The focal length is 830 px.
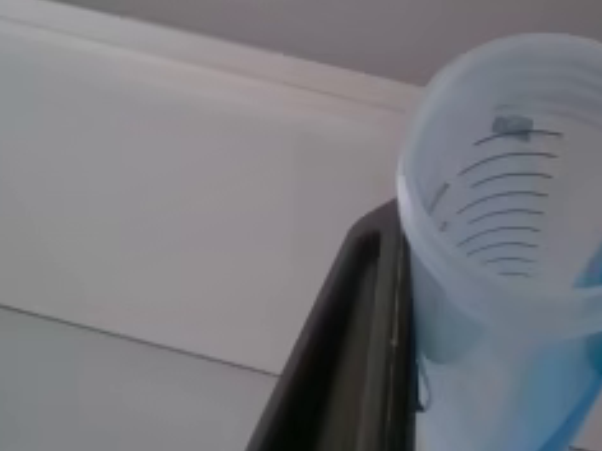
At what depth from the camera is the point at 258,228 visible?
0.93 m

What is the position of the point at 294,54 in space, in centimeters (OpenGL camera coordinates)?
(-0.3, 21.5, -106.6)

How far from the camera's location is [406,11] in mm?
990

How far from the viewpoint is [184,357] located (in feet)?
3.62

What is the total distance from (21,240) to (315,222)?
381 millimetres

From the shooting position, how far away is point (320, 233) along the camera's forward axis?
0.91 metres

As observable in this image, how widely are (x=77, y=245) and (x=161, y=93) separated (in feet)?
0.88

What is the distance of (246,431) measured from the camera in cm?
106.8

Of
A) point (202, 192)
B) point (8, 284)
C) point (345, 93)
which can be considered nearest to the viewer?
point (345, 93)

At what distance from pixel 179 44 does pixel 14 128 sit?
0.22 metres

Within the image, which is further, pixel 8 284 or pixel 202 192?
pixel 8 284

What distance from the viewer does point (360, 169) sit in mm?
842

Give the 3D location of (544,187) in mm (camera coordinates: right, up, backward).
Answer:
(34, 5, -112)

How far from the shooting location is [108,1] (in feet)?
3.62

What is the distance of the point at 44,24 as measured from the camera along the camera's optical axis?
855 mm

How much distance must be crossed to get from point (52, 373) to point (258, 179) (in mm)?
435
